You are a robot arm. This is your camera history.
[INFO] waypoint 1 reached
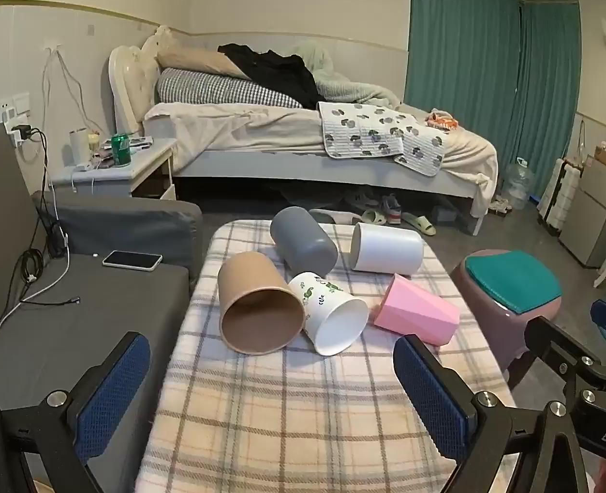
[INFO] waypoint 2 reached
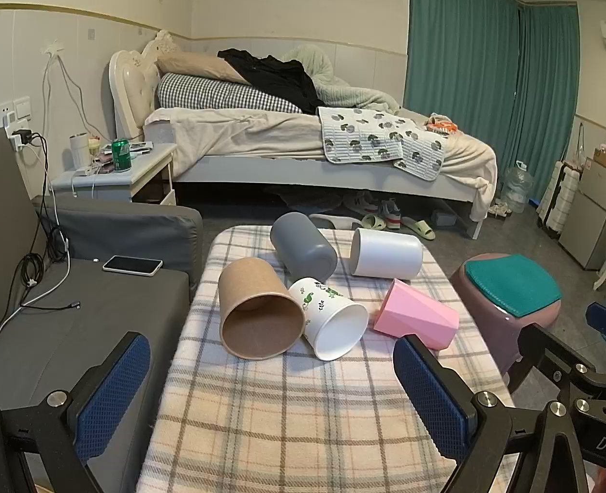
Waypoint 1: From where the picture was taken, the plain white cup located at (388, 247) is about 418 millimetres away.
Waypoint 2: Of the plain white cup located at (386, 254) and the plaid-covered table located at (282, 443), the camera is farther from the plain white cup.
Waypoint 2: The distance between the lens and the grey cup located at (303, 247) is 402 millimetres.
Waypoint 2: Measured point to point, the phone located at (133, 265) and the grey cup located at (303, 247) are 554 millimetres apart.
